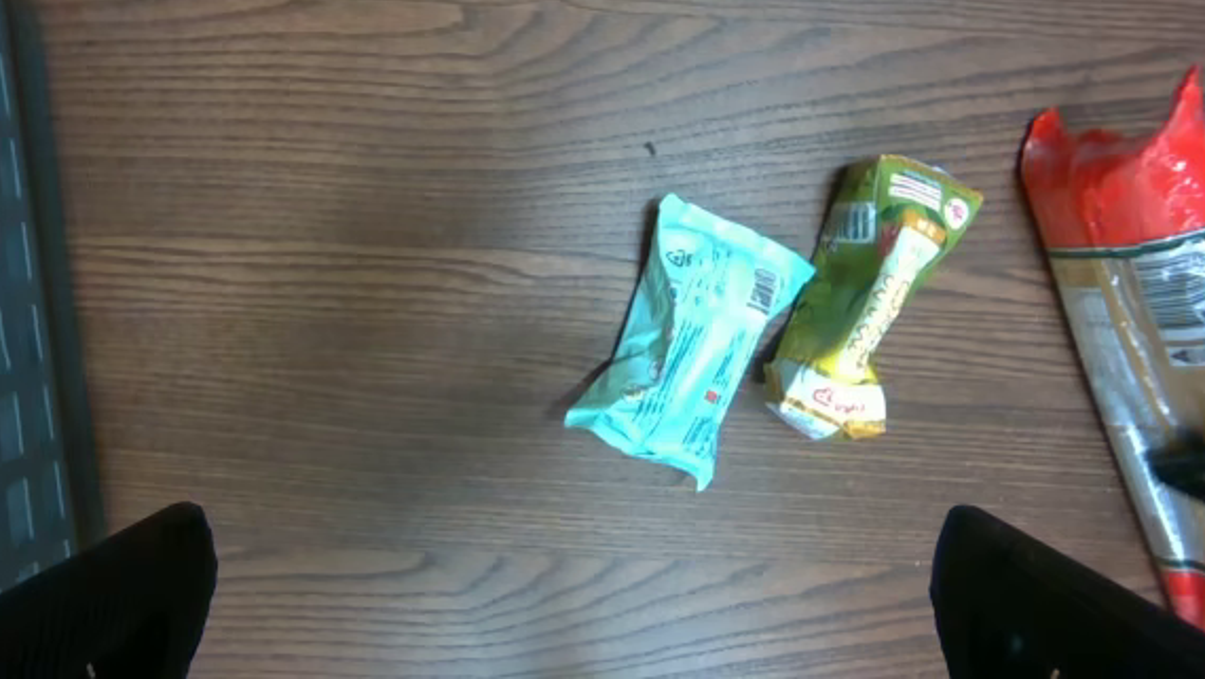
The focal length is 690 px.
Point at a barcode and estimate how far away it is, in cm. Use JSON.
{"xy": [1178, 273], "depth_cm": 31.2}
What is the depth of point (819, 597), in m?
0.372
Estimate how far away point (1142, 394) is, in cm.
34.1
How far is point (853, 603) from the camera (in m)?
0.373
